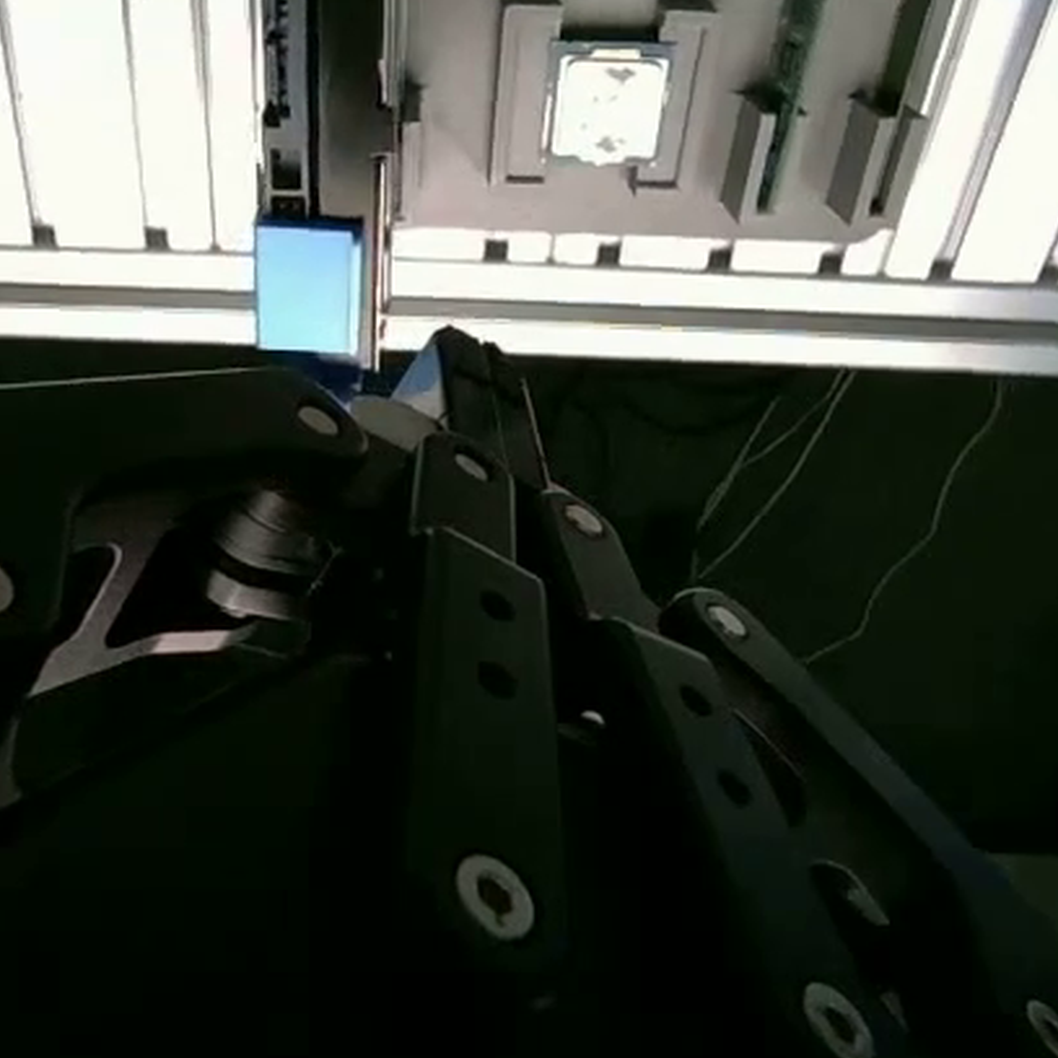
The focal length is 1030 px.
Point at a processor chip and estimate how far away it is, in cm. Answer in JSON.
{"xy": [608, 97], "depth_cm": 31.3}
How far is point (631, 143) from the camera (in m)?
0.32
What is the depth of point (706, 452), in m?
1.42
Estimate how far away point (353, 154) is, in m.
0.19
